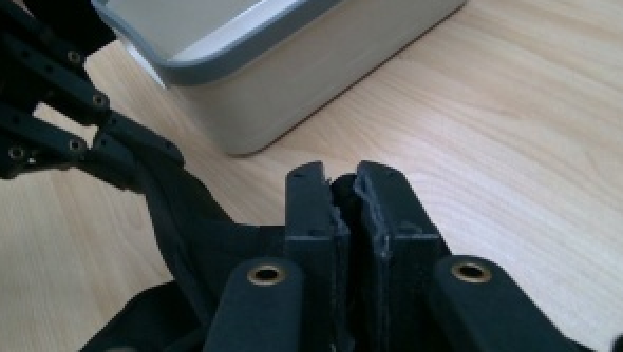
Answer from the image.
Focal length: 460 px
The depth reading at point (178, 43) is four hundred twenty millimetres.
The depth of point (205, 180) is three hundred eighteen millimetres.
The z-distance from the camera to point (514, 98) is two hundred ninety-five millimetres.
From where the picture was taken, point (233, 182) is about three hundred ten millimetres away.
